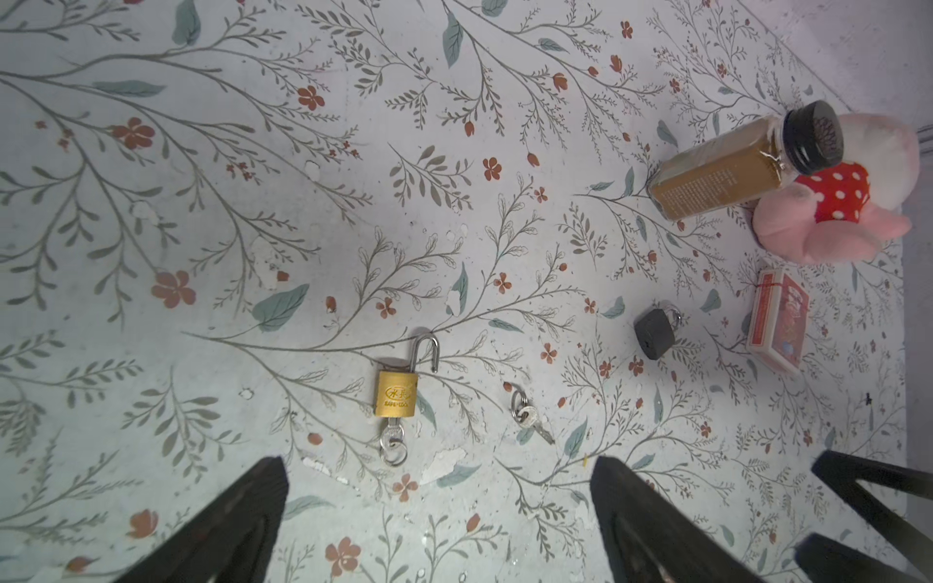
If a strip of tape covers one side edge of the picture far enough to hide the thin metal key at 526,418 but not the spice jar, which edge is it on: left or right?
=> left
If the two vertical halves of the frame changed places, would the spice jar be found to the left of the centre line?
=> yes
